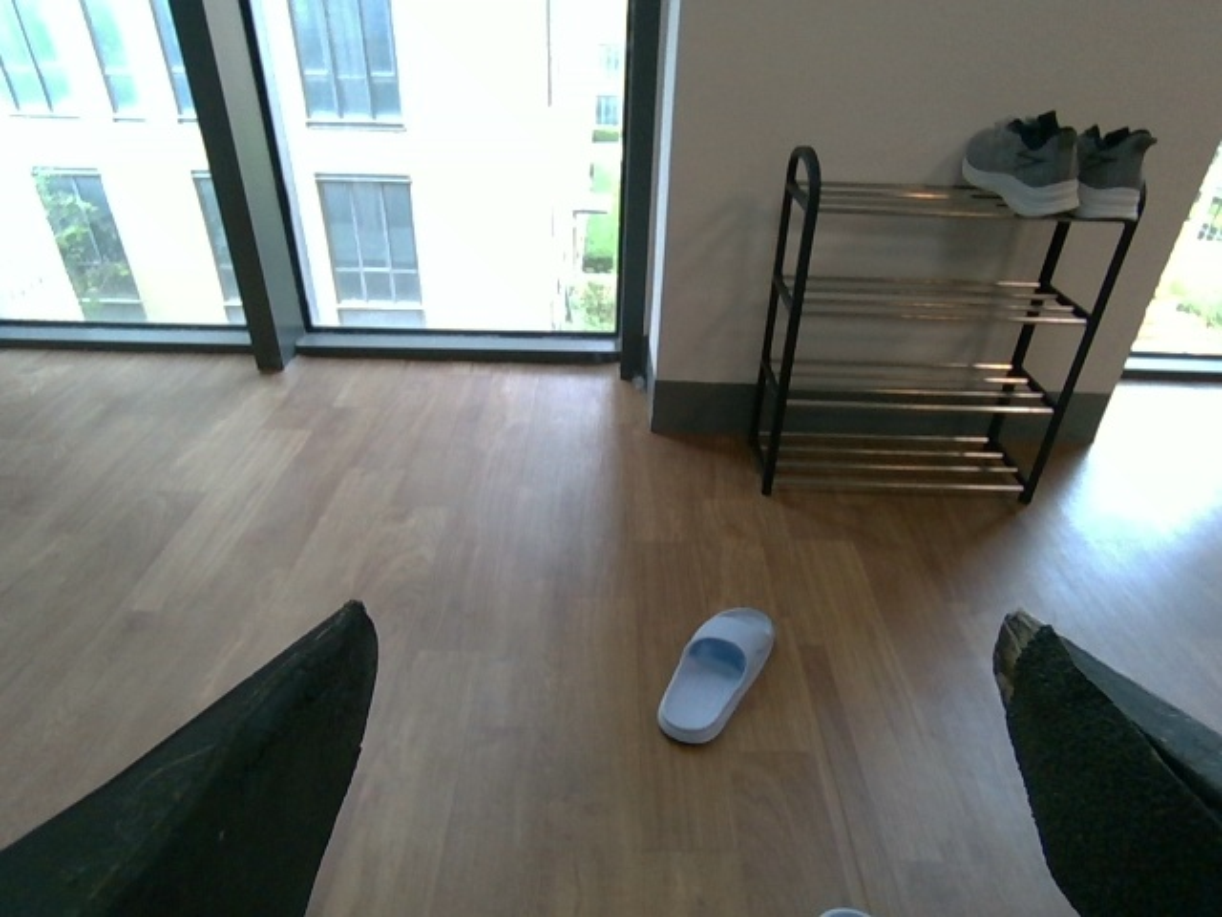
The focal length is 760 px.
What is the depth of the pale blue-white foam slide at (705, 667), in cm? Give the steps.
Actual size ~ 8.1 cm
Opposite edges: (683, 653), (744, 692)
Apparent size = sqrt((744 - 683)**2 + (692 - 653)**2) = 72 px
Distance from the camera = focal length * actual size / apparent size = 760 * 8.1 / 72 = 85.5 cm
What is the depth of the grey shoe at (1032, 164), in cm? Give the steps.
Actual size ~ 16.7 cm
Opposite edges: (963, 164), (1077, 164)
Apparent size = 1077 - 963 = 114 px
Distance from the camera = focal length * actual size / apparent size = 760 * 16.7 / 114 = 111.3 cm
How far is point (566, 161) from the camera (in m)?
1.788
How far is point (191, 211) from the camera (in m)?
1.851
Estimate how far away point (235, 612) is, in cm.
101.5
